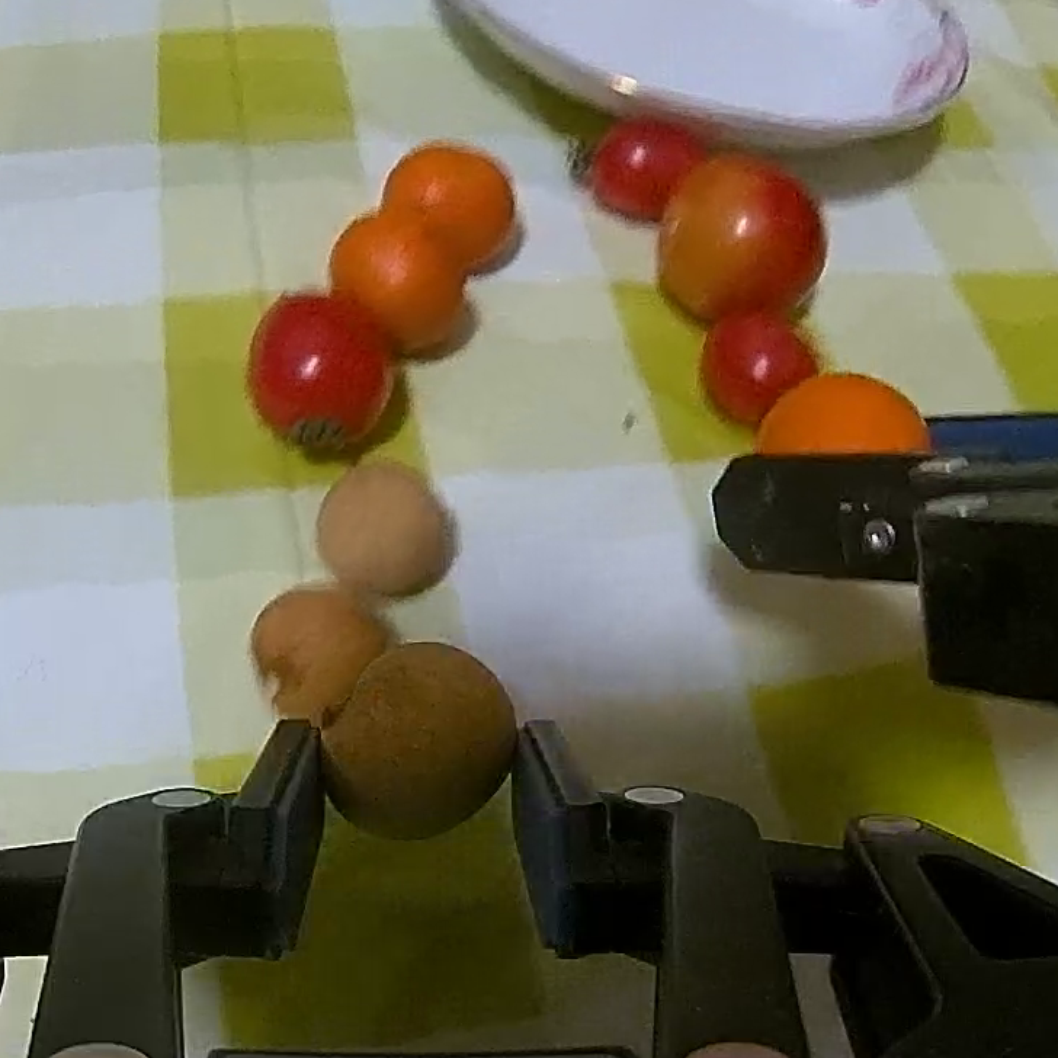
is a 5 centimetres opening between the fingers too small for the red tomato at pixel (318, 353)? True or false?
False.
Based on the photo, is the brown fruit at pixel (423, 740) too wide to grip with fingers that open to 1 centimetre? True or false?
True.
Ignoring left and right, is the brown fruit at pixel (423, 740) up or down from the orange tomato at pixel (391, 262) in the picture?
Down.
